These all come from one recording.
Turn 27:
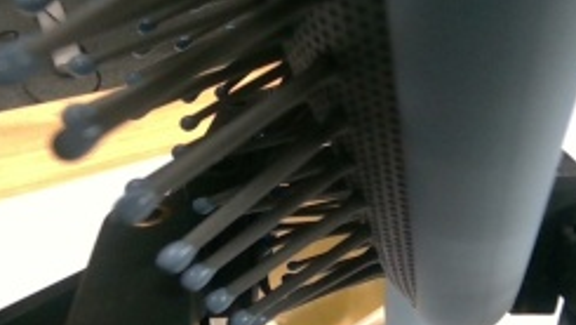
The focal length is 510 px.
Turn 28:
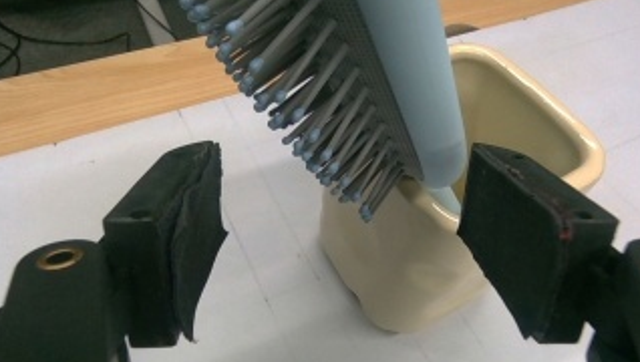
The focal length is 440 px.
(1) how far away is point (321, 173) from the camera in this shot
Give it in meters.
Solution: 0.112
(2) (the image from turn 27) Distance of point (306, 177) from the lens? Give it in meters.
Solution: 0.074
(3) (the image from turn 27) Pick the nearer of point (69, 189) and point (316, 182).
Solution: point (316, 182)
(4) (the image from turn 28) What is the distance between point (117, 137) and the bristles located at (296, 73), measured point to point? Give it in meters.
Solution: 0.237
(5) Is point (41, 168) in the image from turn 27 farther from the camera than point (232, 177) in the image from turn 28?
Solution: yes
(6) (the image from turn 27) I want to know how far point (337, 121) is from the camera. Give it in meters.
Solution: 0.066
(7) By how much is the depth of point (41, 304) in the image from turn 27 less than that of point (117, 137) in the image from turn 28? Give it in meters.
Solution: 0.210
